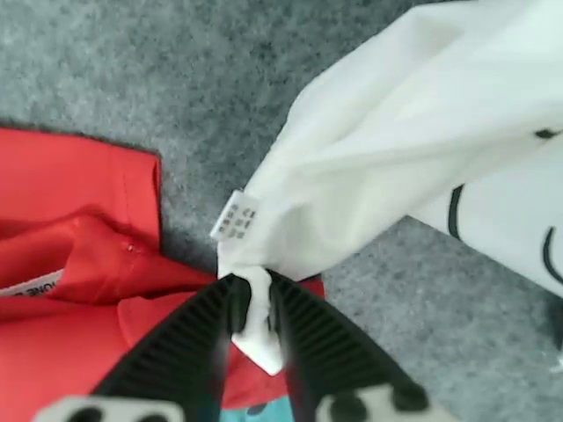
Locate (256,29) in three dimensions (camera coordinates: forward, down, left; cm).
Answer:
(12.4, -5.7, 0.7)

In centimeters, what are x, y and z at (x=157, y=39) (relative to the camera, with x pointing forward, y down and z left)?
(12.7, -5.5, 3.9)

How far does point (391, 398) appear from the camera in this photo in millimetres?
73

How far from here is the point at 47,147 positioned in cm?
13.7

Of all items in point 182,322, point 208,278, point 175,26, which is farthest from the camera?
point 208,278

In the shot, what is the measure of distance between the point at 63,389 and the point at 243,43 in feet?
0.39

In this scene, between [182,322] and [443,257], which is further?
[443,257]

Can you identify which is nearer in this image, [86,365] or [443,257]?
[86,365]

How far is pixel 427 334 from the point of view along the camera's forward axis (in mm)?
153

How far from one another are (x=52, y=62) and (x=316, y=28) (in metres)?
0.09

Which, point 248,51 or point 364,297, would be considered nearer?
point 248,51

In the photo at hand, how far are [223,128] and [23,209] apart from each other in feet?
0.26

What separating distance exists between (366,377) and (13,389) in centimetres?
11.0

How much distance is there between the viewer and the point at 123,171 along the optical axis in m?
0.14

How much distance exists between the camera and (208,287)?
0.12m

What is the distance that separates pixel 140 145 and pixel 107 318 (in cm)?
5.8

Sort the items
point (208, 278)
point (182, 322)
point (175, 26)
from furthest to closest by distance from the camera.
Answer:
point (208, 278) → point (175, 26) → point (182, 322)

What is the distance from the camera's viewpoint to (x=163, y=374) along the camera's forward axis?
85 mm

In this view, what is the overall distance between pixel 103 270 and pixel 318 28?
0.345 ft

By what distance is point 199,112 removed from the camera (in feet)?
0.44

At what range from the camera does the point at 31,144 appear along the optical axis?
13.6cm

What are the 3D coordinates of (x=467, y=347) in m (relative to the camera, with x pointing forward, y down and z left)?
(0.153, 0.052, -0.072)

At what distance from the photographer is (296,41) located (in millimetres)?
124
